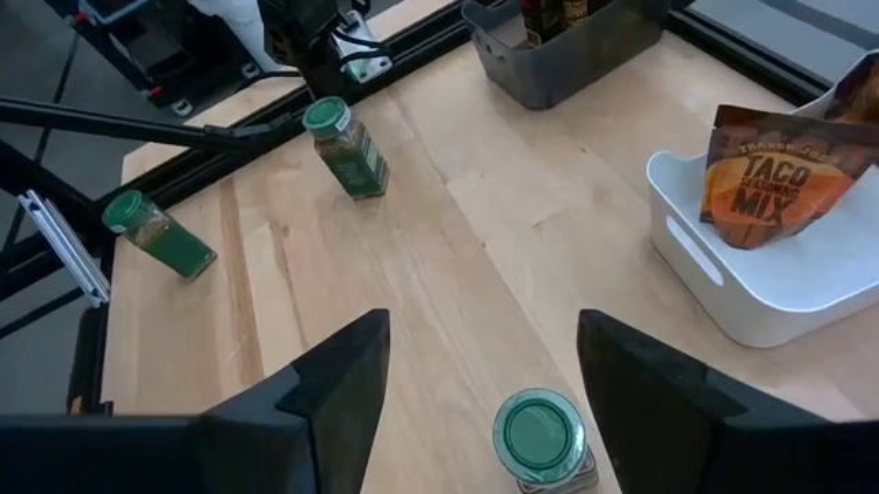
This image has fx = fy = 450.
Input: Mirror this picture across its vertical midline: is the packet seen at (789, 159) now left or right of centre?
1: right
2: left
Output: 2
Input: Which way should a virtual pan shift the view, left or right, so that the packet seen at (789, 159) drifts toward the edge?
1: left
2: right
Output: 1
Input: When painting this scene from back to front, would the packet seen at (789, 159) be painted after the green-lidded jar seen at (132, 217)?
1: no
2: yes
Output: 2
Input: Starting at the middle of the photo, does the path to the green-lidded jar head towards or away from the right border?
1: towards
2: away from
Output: 2
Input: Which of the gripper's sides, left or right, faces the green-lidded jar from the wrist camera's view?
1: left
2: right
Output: 1
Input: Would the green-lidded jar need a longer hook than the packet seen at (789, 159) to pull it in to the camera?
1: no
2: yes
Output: 2
